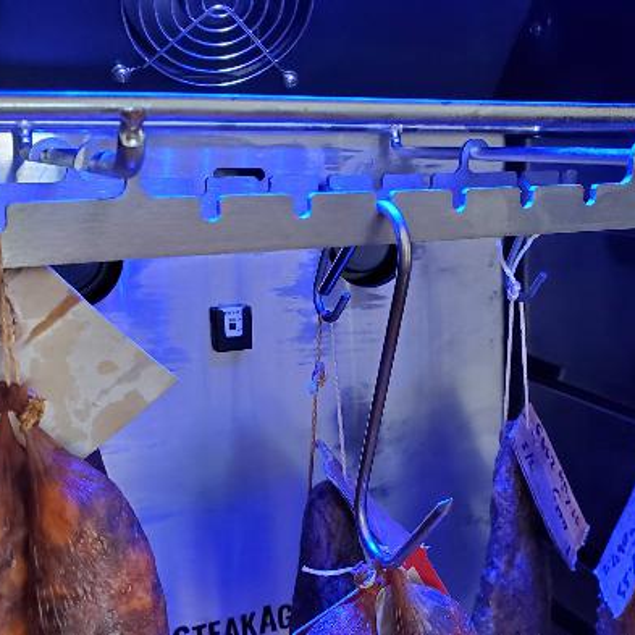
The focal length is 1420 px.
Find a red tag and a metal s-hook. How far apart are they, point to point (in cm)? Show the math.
Red tag: at (42, 351), depth ≈ 54.8 cm
Metal s-hook: at (377, 411), depth ≈ 57.5 cm
Offset in the image plane ≈ 13.1 cm
Depth offset = 57.5 − 54.8 = 2.7 cm
Distance = √(offset in the image plane² + depth offset²) = √(13.1² + 2.7²) = 13.4 cm
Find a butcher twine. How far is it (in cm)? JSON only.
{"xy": [7, 328], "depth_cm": 52.8}
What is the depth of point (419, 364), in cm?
89.4
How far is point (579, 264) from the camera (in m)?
0.863
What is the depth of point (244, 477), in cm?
83.7
